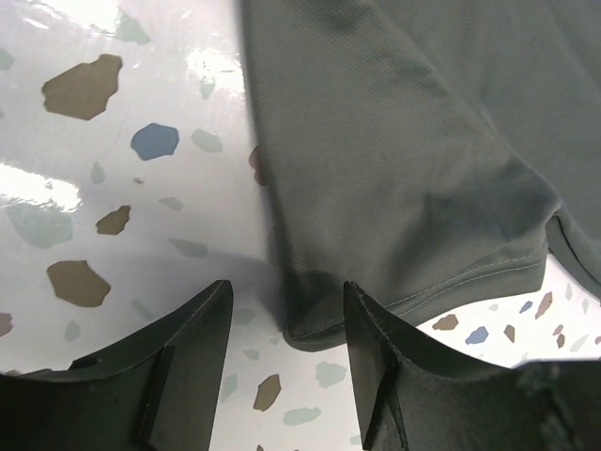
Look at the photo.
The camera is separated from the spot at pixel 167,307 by 14.4 cm.
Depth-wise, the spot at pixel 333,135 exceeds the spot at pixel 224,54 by 2.4 cm.
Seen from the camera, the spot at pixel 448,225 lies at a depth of 18.4 cm.
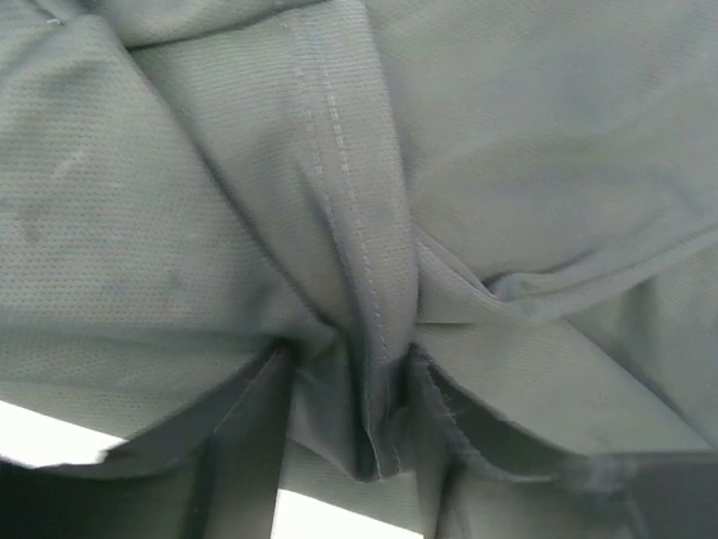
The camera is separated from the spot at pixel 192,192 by 11.9 cm.
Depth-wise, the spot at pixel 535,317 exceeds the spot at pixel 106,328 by 3.0 cm.
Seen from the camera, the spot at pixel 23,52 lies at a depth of 10.6 cm.
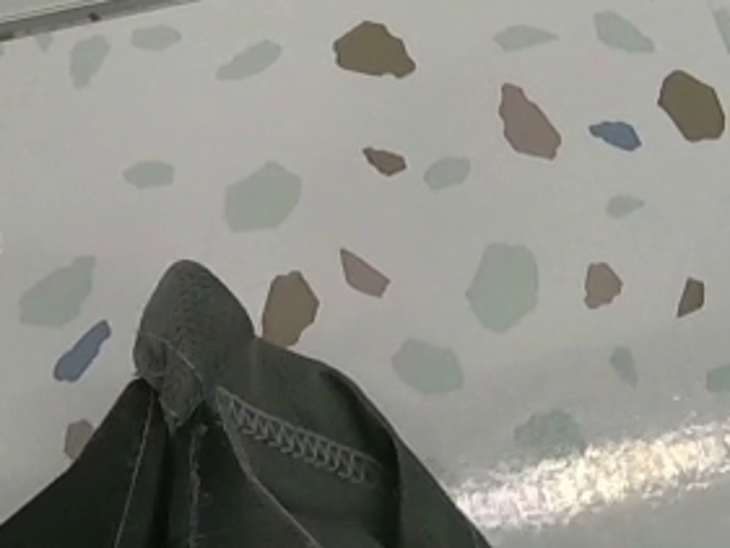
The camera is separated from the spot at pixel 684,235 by 24.4 cm.
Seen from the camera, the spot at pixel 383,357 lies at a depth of 22.7 cm.
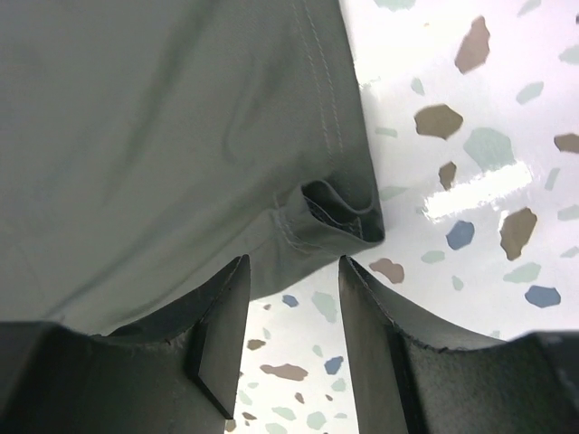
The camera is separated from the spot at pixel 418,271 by 19.0 cm.
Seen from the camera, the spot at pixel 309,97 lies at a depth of 17.9 cm.
